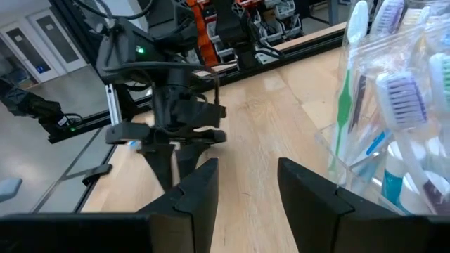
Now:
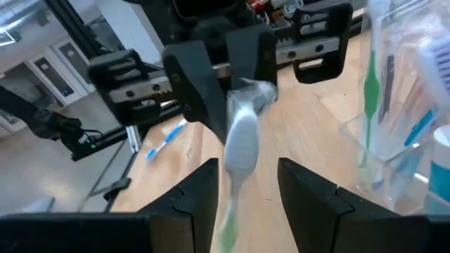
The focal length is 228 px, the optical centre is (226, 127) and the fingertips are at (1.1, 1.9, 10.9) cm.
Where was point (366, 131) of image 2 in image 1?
[337, 138]
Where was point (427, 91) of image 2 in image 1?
[382, 114]
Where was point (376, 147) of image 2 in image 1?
[344, 154]
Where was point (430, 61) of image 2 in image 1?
[384, 91]
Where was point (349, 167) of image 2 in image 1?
[320, 170]
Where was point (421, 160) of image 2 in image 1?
[378, 167]
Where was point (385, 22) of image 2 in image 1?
[355, 55]
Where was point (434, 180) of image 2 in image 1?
[385, 185]
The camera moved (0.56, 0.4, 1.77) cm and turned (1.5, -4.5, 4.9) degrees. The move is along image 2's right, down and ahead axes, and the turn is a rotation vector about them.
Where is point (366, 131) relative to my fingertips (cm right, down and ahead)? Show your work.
Match in image 1: (337, 138)
Lens distortion: small
With the camera's turn undone = (337, 138) rotated by (-1.5, 4.5, -4.9) degrees = (361, 134)
Parallax in x = 361 − 366 = -5 px, too small to triangulate
Depth by eye ≈ 20.6 cm
Right of the camera ≈ 12.8 cm
Down from the camera ≈ 0.3 cm
Offset = (right, down, depth) − fingertips = (12.8, 0.3, 20.6) − (1.1, 1.9, 10.9) = (11.7, -1.6, 9.7) cm
If I closed now, would that point be between the fingertips? no
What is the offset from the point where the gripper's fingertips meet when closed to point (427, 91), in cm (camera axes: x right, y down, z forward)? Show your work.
Match in image 1: (382, 114)
Lens distortion: small
With the camera's turn undone = (382, 114) rotated by (-1.5, 4.5, -4.9) degrees = (408, 105)
Parallax in x = 408 − 427 = -19 px
Pixels from centre = 408 − 226 = 182 px
Depth = (focal length × move right − pixels from centre × move ahead) / parallax = (228 × 0.56 − 182 × 1.77) / (-19) = (127.68 − 322.14) / (-19) = -194.46 / (-19) = 10.2 cm
Right of the camera = (x − centre x) × depth / focal length = (427 − 226) × 10.2 / 228 = 9.0 cm
Down from the camera = (y − centre y) × depth / focal length = (91 − 127) × 10.2 / 228 = -1.6 cm
Offset = (right, down, depth) − fingertips = (9.0, -1.6, 10.2) − (1.1, 1.9, 10.9) = (7.9, -3.5, -0.7) cm
If I closed now, would that point be between the fingertips? no
